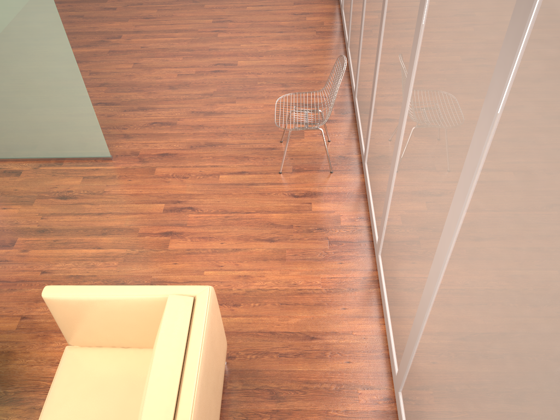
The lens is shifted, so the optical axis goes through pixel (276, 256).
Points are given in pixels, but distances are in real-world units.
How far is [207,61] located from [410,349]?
4393 mm

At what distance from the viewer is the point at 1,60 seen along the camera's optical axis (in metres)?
3.72

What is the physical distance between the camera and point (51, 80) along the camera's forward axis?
3838 millimetres

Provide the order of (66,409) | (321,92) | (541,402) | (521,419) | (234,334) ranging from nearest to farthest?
(541,402)
(521,419)
(66,409)
(234,334)
(321,92)

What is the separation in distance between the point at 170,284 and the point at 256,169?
1.38 m

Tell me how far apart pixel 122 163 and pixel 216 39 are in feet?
8.13

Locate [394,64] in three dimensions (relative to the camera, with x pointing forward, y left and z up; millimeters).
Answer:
(2838, -692, 1133)

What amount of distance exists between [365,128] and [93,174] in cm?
240

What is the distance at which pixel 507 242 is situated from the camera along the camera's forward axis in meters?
1.30

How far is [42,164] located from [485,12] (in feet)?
13.3

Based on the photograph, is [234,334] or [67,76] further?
[67,76]

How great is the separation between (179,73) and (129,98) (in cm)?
67

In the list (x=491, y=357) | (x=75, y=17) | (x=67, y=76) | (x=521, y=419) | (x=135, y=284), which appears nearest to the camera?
(x=521, y=419)

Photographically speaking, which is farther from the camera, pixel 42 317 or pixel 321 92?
pixel 321 92

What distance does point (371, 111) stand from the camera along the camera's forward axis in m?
3.67

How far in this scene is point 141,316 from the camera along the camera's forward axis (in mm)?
2474

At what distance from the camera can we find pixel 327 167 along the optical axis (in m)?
4.22

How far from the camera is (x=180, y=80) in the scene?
208 inches

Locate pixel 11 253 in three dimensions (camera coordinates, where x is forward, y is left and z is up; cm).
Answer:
(369, 203, 3)

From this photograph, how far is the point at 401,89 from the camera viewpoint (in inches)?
104

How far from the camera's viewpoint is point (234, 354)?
3.05 m

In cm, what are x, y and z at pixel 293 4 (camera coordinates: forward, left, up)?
(650, -23, 340)

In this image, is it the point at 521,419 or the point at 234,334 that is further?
the point at 234,334
